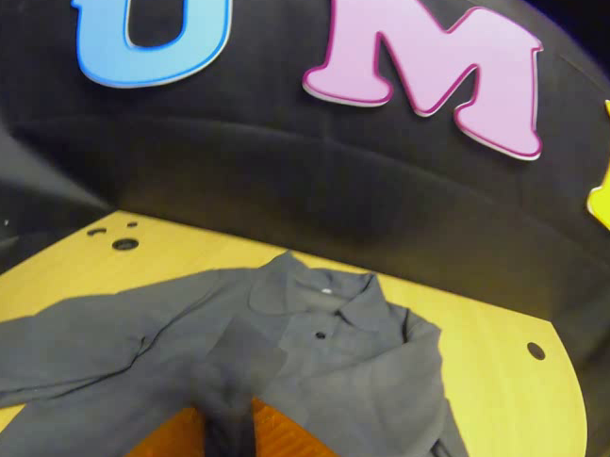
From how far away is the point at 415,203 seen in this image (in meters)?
0.484

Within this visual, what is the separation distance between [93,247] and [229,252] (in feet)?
0.925

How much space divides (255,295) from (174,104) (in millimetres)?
381

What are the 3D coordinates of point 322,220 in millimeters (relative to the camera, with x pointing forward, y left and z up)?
(543, -33, 16)

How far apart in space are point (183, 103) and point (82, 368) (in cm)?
46.8

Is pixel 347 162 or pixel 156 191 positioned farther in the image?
pixel 156 191

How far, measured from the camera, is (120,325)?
0.309m

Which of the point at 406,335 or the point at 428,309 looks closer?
the point at 406,335

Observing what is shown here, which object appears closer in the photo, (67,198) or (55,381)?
(55,381)

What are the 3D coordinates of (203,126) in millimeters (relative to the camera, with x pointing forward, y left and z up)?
(461, 156, 198)

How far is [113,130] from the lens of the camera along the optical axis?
0.479m

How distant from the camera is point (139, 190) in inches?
22.72

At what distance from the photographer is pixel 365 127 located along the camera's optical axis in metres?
0.428

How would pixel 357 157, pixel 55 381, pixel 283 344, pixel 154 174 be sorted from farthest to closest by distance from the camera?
pixel 154 174 > pixel 357 157 > pixel 283 344 > pixel 55 381

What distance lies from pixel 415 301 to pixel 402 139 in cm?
31.0

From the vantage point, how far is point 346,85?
391 millimetres

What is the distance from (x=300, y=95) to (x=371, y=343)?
1.327ft

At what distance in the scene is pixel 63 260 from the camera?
0.433 m

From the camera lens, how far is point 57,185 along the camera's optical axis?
1.857ft

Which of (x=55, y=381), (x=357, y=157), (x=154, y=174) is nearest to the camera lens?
(x=55, y=381)

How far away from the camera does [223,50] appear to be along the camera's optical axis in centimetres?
37.4

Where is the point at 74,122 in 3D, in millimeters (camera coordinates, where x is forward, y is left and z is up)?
(468, 452, 283)

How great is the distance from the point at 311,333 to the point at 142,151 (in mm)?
475
